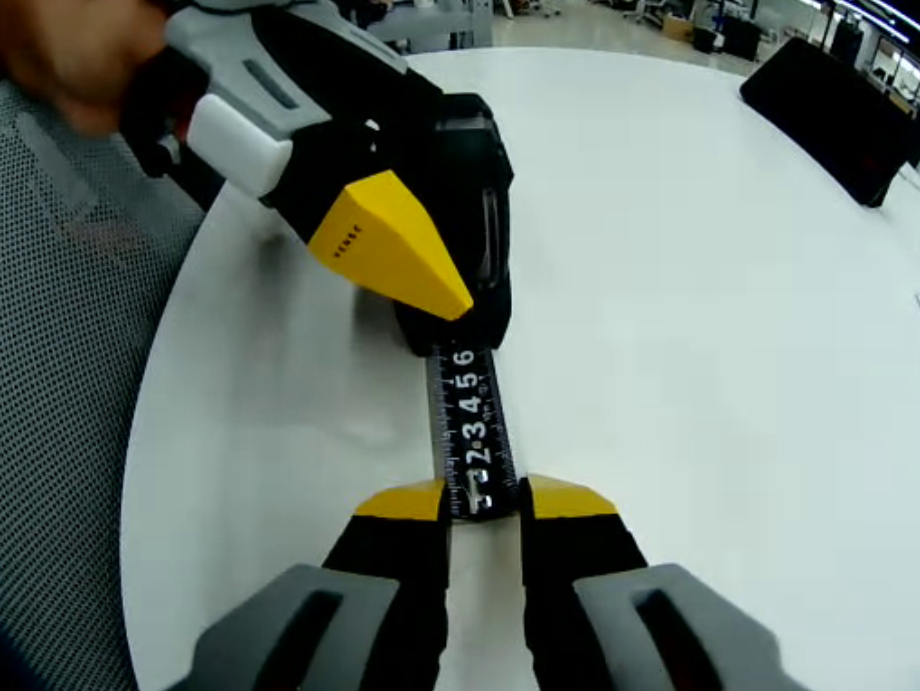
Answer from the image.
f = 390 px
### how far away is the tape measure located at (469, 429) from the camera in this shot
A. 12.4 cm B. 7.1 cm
A

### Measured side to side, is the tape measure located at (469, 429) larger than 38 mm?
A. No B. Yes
A

